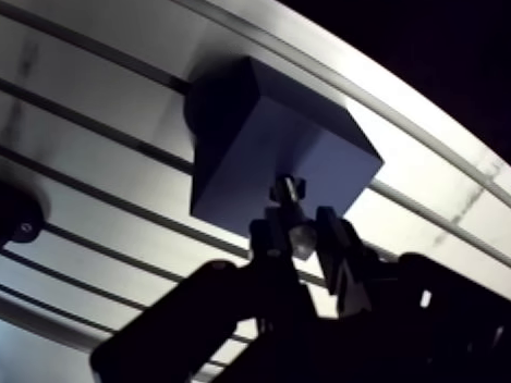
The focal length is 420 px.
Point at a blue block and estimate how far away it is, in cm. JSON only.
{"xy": [272, 131], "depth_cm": 19.2}
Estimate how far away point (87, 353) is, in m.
0.38
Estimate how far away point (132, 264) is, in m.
0.33
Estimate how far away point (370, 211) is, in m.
0.30
